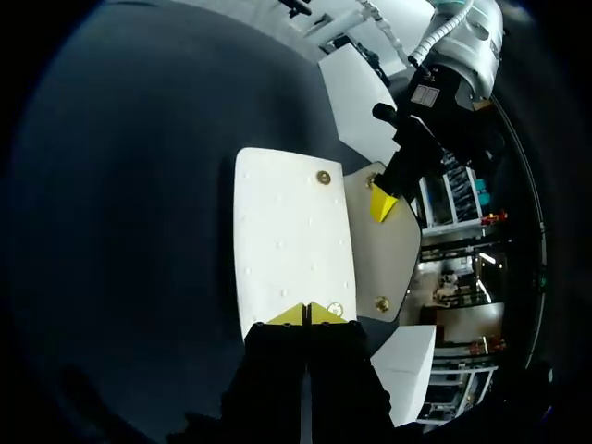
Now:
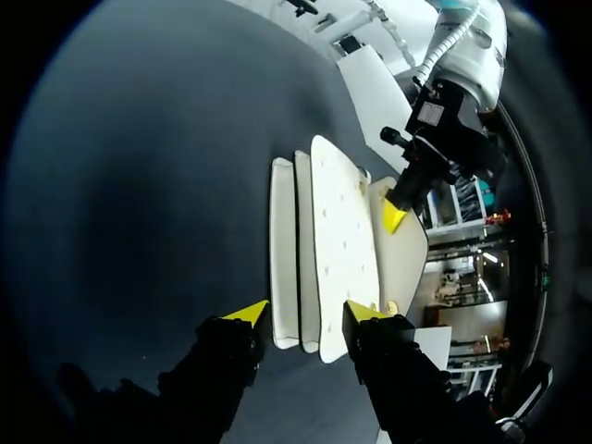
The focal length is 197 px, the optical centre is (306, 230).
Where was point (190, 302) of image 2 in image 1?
[153, 266]
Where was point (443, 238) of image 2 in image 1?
[439, 238]
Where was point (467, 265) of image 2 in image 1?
[466, 266]
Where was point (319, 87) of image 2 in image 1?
[294, 87]
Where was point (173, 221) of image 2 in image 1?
[145, 204]
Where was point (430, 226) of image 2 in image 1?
[425, 225]
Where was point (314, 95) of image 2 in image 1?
[287, 96]
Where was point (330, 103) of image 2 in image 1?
[305, 102]
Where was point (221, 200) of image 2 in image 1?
[184, 188]
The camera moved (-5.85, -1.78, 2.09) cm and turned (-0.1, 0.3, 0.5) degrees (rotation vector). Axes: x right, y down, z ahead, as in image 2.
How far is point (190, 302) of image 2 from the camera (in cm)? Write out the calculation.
In image 1: (153, 266)
Lens distortion: too large to triangulate
Estimated depth ≈ 11.9 cm
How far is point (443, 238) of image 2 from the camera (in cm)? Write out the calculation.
In image 1: (439, 238)
Lens distortion: too large to triangulate
Estimated depth ≈ 215.0 cm
